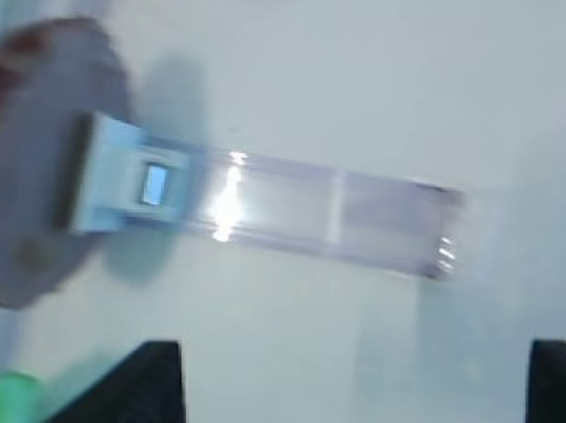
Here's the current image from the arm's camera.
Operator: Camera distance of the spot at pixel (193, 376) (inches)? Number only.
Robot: 11
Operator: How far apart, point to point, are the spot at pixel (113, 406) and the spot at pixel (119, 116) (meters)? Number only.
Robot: 0.18
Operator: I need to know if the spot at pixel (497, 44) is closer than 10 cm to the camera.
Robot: no
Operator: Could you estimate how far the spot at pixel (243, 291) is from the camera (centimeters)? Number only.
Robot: 29
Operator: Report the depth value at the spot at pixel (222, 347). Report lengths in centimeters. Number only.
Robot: 29
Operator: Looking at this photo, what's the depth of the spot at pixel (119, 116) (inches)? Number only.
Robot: 11
